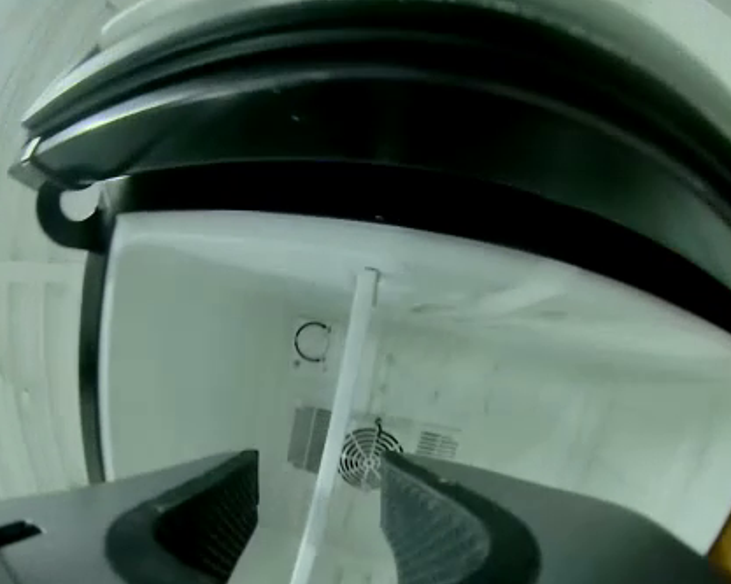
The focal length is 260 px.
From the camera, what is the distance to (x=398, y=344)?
0.296 metres

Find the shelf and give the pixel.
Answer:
[347, 391]

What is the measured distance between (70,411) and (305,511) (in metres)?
1.930

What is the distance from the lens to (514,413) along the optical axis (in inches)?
11.45

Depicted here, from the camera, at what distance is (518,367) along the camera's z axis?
292 mm

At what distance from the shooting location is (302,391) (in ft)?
0.960

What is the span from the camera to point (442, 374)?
29.5 centimetres

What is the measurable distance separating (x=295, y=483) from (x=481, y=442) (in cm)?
24.2

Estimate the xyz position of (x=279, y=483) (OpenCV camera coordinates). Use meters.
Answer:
(-0.106, 0.251, 0.283)

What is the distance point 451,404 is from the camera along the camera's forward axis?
0.292 meters

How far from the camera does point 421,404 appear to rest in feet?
0.957

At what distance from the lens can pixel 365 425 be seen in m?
0.287

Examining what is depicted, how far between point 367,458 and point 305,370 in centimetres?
13.0

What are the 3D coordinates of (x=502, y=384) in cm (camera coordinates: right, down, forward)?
(16.4, 10.4, 29.3)

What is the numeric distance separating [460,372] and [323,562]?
32.0 cm
